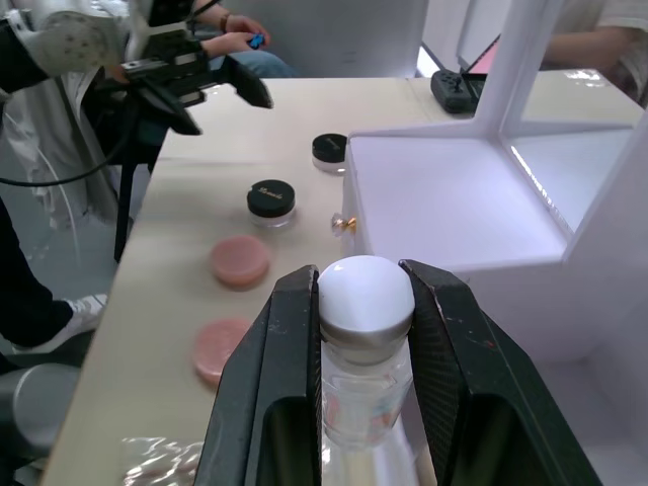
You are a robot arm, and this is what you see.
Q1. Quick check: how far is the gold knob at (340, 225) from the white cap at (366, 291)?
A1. 22.5 cm

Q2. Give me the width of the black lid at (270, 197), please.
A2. 4.9 cm

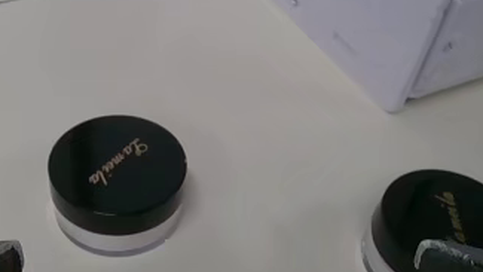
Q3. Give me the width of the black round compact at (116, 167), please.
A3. 4.8 cm

